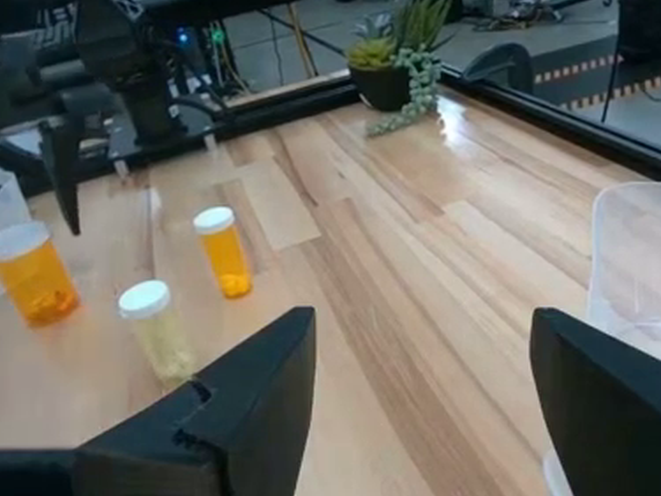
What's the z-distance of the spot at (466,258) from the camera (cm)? ~39.1 centimeters
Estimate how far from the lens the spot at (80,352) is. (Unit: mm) ~394 millimeters
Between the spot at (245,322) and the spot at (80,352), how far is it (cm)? ~11.4 centimeters
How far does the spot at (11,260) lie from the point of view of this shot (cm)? ~40.0 centimeters
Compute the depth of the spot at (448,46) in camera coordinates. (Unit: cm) ~431.1 centimeters
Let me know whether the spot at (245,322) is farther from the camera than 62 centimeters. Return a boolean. false
